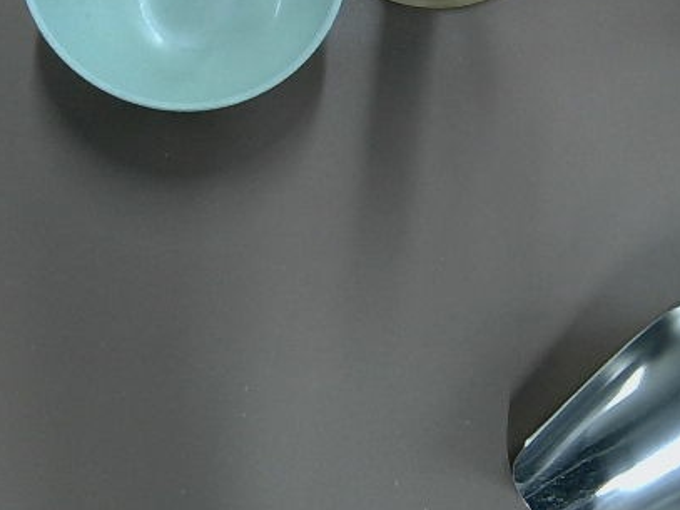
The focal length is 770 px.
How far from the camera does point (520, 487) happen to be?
373mm

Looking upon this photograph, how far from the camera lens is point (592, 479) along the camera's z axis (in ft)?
1.185

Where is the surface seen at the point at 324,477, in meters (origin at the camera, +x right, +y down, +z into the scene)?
(-0.007, 0.103, 0.368)

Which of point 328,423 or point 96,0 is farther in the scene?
point 328,423

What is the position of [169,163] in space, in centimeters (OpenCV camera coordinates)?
(-8.1, -4.4, 36.2)

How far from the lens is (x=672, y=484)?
1.174 ft

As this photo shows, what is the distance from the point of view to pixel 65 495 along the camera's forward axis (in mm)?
358

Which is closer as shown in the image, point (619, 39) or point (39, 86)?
point (39, 86)

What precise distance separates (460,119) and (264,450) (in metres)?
0.183

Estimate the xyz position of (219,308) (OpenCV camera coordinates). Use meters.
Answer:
(-0.057, 0.025, 0.364)

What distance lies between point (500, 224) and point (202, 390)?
0.531 feet

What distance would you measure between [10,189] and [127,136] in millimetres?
59

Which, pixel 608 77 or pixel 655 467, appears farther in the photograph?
pixel 608 77

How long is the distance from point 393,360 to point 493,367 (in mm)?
48

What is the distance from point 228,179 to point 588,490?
0.717ft

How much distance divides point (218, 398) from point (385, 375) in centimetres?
7.9

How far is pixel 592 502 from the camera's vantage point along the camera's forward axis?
364mm

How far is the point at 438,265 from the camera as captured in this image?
373mm

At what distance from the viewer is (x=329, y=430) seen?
1.209ft

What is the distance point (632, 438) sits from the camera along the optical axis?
355 mm

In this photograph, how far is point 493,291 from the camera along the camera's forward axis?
1.234 feet
